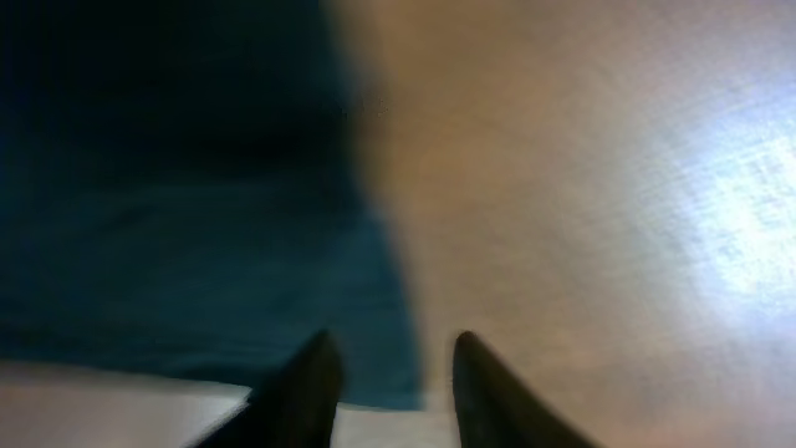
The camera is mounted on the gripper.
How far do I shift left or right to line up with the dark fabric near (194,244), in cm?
8.5 centimetres to the left
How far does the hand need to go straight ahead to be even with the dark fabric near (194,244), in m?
about 0.078 metres
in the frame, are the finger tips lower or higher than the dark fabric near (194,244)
lower
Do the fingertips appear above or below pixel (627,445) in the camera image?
above
